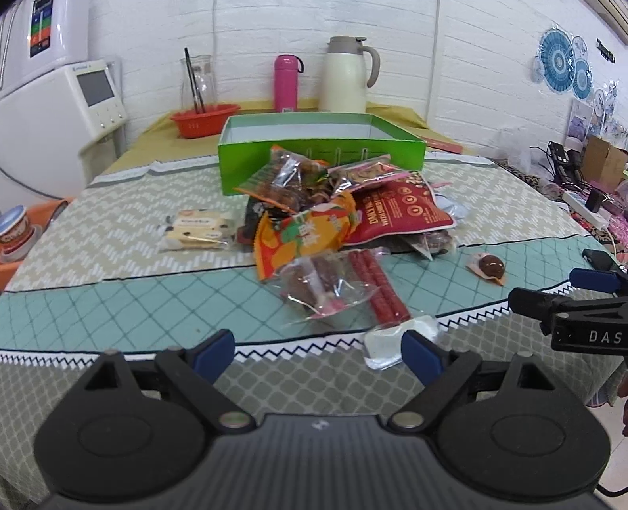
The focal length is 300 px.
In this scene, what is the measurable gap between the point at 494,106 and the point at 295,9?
2.581 feet

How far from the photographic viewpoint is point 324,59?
667 millimetres

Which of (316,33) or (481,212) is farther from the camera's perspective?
(316,33)

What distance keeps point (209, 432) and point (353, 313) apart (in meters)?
0.164

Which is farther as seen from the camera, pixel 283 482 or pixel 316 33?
pixel 316 33

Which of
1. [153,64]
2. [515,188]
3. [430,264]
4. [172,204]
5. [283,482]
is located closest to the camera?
[283,482]

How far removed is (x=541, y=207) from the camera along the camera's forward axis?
1.310 ft

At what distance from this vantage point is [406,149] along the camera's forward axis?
37.1cm

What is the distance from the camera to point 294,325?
0.202m

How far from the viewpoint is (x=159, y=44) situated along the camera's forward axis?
588 millimetres

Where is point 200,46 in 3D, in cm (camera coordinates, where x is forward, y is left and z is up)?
(62.4, 32.0, 58.1)

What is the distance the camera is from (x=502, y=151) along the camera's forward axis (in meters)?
0.958

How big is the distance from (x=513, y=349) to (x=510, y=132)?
1129 mm

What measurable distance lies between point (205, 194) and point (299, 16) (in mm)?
650

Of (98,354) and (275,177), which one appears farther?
(275,177)

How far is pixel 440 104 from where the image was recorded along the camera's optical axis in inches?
33.04

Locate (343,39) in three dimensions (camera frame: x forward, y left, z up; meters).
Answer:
(0.610, -0.070, 0.558)

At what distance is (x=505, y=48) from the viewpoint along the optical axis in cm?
71.4

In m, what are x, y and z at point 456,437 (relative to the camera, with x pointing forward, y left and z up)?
(0.049, -0.030, -0.039)

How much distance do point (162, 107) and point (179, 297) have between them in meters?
0.751

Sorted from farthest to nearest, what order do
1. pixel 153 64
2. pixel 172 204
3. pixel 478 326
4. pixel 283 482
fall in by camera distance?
pixel 153 64 → pixel 172 204 → pixel 478 326 → pixel 283 482

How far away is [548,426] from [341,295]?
0.522 feet

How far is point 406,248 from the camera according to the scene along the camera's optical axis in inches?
11.09
